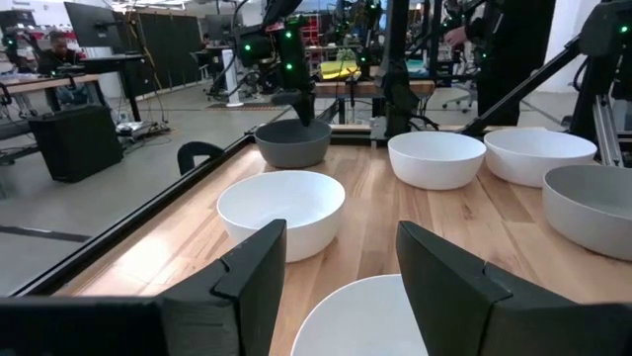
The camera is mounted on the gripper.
Prompt: Can you tell if the surface at (194, 180) is more than 200 centimetres away from the camera? True or false?
Response: false

Prompt: What is the true 3D distance from the surface at (281, 328) to the surface at (574, 21)?
Response: 443.0 centimetres

Prompt: Compute the depth of the surface at (25, 57) in camera coordinates.
Response: 308.2 centimetres

Prompt: What's the distance to the surface at (139, 178) from the camera position?
Response: 306.7 centimetres

Prompt: How far off is the surface at (67, 256) from whoever took this picture?
Response: 38.7 centimetres

Prompt: The surface at (405, 260) — depth?
Response: 9.6 centimetres

Prompt: Work out how far the surface at (281, 328) is from the camera's viewpoint.
Response: 29.2 centimetres

